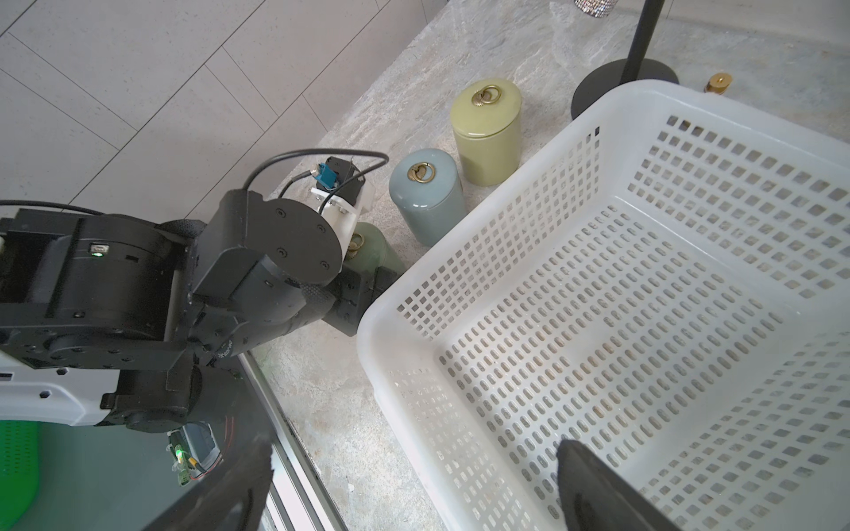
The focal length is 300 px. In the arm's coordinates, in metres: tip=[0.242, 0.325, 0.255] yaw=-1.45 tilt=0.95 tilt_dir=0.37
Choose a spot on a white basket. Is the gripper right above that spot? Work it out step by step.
White basket: pixel (624, 312)
Spot straight below the gripper: (493, 438)
Error right in the image ≈ 0.140 m
Error up in the image ≈ 0.106 m
Image right, in the arm's axes = (cos(yaw), sin(yaw)) = (cos(-1.45), sin(-1.45)) = (0.121, -0.993)
Image up, in the arm's axes = (-sin(yaw), cos(yaw)) = (0.993, 0.121)
Move = error right × image right + error up × image up = 0.140 × (0.121, -0.993) + 0.106 × (0.993, 0.121) = (0.122, -0.126) m
New position = tip + move = (0.242, 0.325) + (0.122, -0.126) = (0.364, 0.199) m
Distance to move = √(0.122² + (-0.126)²) = 0.175 m
Lined up (within 0.02 m)? 0.175 ≥ 0.02, so no
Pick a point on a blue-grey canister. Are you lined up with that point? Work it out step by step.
Blue-grey canister: pixel (426, 192)
Spot straight below the gripper: (493, 438)
Error right in the image ≈ -0.036 m
Error up in the image ≈ 0.218 m
Image right, in the arm's axes = (cos(yaw), sin(yaw)) = (cos(-1.45), sin(-1.45)) = (0.121, -0.993)
Image up, in the arm's axes = (-sin(yaw), cos(yaw)) = (0.993, 0.121)
Move = error right × image right + error up × image up = -0.036 × (0.121, -0.993) + 0.218 × (0.993, 0.121) = (0.212, 0.062) m
New position = tip + move = (0.242, 0.325) + (0.212, 0.062) = (0.454, 0.387) m
Distance to move = √(0.212² + 0.062²) = 0.221 m
Lined up (within 0.02 m)? 0.221 ≥ 0.02, so no
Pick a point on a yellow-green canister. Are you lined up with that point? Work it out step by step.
Yellow-green canister: pixel (485, 107)
Spot straight below the gripper: (493, 438)
Error right in the image ≈ 0.035 m (as if seen from straight overhead; perspective puts the point's pixel left of the landing spot)
Error up in the image ≈ 0.302 m
Image right, in the arm's axes = (cos(yaw), sin(yaw)) = (cos(-1.45), sin(-1.45)) = (0.121, -0.993)
Image up, in the arm's axes = (-sin(yaw), cos(yaw)) = (0.993, 0.121)
Move = error right × image right + error up × image up = 0.035 × (0.121, -0.993) + 0.302 × (0.993, 0.121) = (0.304, 0.002) m
New position = tip + move = (0.242, 0.325) + (0.304, 0.002) = (0.546, 0.327) m
Distance to move = √(0.304² + 0.002²) = 0.304 m
Lined up (within 0.02 m)? 0.304 ≥ 0.02, so no
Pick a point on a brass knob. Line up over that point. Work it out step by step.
Brass knob: pixel (721, 80)
Spot straight below the gripper: (493, 438)
Error right in the image ≈ 0.265 m
Error up in the image ≈ 0.308 m
Image right, in the arm's axes = (cos(yaw), sin(yaw)) = (cos(-1.45), sin(-1.45)) = (0.121, -0.993)
Image up, in the arm's axes = (-sin(yaw), cos(yaw)) = (0.993, 0.121)
Move = error right × image right + error up × image up = 0.265 × (0.121, -0.993) + 0.308 × (0.993, 0.121) = (0.338, -0.226) m
New position = tip + move = (0.242, 0.325) + (0.338, -0.226) = (0.580, 0.099) m
Distance to move = √(0.338² + (-0.226)²) = 0.407 m
Lined up before moving (within 0.02 m)? 0.407 ≥ 0.02, so no
